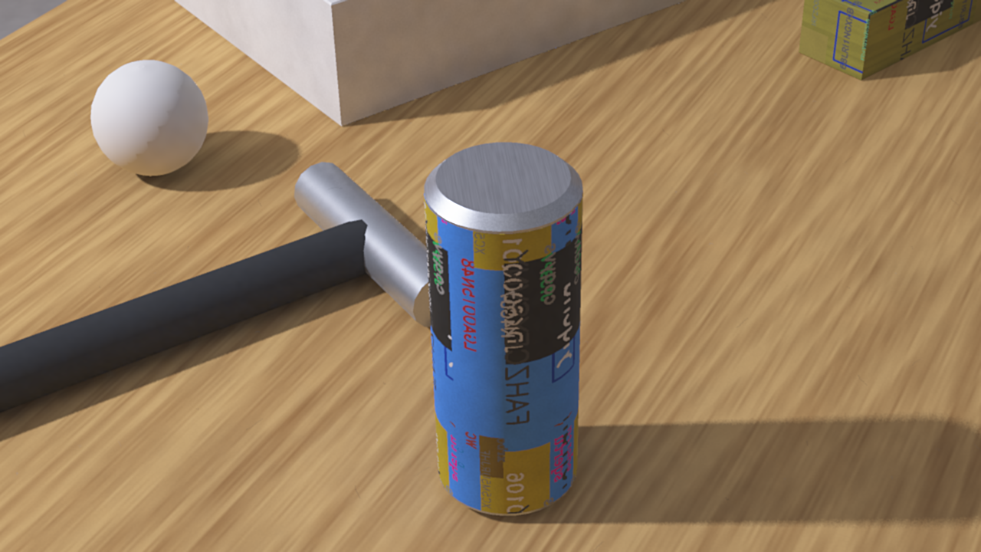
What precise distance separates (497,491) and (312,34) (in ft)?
1.067

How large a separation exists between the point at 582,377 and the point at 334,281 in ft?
0.399

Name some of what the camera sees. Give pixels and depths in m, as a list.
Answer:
- can (505, 324): 0.511 m
- ball (149, 117): 0.730 m

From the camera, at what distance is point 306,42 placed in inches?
31.51

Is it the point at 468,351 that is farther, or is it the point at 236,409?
the point at 236,409

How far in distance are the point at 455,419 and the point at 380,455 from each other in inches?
2.47

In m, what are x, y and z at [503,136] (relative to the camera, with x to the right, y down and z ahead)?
(0.007, -0.072, 0.793)

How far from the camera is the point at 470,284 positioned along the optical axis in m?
0.504

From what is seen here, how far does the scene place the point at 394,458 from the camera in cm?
59.5

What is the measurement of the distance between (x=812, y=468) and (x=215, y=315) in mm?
253

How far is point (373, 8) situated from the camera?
77.9 cm

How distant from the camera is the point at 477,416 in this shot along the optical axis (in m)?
0.537

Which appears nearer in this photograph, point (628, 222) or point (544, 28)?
point (628, 222)

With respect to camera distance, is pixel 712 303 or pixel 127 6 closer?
pixel 712 303

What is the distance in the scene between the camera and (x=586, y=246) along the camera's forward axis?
0.710 meters

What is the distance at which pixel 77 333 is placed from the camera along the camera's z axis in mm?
622

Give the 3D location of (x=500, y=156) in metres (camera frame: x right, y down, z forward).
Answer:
(0.004, -0.041, 0.519)

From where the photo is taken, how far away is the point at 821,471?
585 mm
